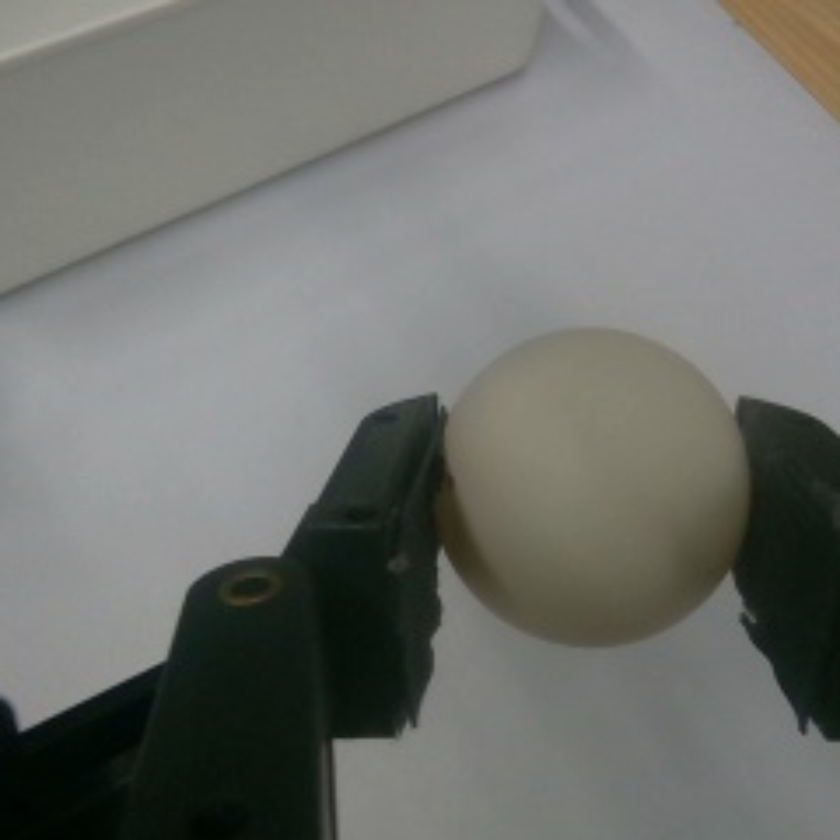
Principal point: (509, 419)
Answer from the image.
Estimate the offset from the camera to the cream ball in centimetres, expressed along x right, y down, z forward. [1.0, 0.8, 8.8]
